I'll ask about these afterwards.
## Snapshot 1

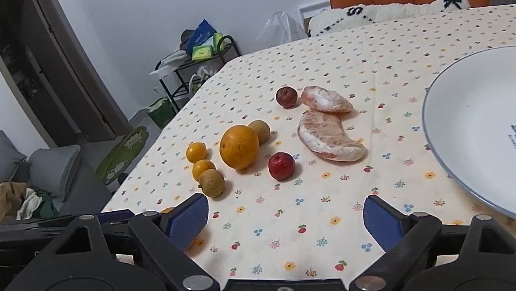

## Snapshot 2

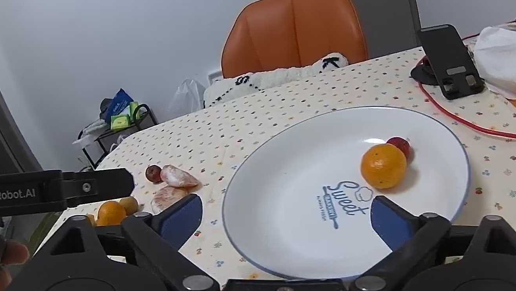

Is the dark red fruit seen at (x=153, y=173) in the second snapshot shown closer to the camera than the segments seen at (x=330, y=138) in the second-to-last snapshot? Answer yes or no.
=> No.
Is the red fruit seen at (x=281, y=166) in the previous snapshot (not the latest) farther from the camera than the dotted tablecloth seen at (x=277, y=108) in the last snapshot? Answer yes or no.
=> No.
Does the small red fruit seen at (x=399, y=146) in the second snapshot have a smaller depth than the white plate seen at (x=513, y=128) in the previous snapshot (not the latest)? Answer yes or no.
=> No.
